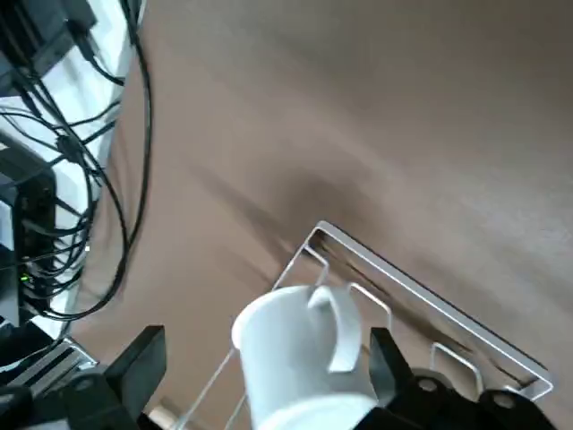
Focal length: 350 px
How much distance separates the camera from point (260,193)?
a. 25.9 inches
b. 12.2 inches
b
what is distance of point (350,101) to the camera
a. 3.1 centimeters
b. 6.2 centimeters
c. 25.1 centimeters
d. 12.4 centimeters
c
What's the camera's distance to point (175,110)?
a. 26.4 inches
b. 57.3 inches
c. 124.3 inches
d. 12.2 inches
d
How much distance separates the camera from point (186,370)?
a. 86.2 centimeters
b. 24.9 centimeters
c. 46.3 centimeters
c
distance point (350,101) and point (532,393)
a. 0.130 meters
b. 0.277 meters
b
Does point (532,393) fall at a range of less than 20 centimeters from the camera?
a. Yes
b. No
b
